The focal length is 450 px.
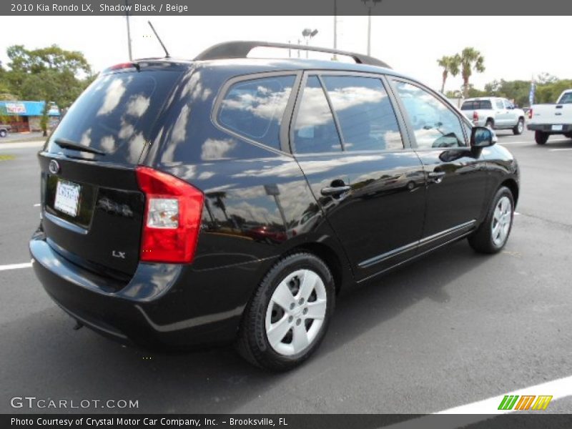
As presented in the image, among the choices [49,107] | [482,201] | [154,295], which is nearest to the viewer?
[154,295]

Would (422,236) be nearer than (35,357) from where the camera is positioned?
No

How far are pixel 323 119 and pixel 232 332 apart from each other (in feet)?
4.66

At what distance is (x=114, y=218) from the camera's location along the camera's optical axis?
7.19 feet

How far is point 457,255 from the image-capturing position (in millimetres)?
4664

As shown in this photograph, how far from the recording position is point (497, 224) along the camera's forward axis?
4.57m

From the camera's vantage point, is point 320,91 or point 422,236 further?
point 422,236

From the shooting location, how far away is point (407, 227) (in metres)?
3.33

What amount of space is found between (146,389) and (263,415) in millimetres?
700

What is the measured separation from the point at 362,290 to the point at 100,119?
2452 millimetres

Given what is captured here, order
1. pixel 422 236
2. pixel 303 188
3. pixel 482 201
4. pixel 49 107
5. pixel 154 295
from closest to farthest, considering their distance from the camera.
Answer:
pixel 154 295 → pixel 303 188 → pixel 422 236 → pixel 482 201 → pixel 49 107

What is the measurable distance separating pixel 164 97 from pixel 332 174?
105 cm

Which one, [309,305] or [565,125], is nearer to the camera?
[309,305]

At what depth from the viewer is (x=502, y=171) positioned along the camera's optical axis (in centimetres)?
438

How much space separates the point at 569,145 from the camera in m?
16.6

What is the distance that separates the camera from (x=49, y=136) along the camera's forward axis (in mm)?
2982

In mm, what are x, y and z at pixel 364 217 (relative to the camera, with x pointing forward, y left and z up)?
(2912, -511, -21)

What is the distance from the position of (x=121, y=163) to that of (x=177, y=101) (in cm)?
41

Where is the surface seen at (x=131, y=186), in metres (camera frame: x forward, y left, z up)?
(2.10, 0.72, 0.13)

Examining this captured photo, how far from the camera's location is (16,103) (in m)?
45.7

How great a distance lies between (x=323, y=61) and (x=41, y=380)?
2.62 metres

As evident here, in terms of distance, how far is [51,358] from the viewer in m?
2.80

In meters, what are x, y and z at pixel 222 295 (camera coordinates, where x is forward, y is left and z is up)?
(2.21, 0.31, -0.40)
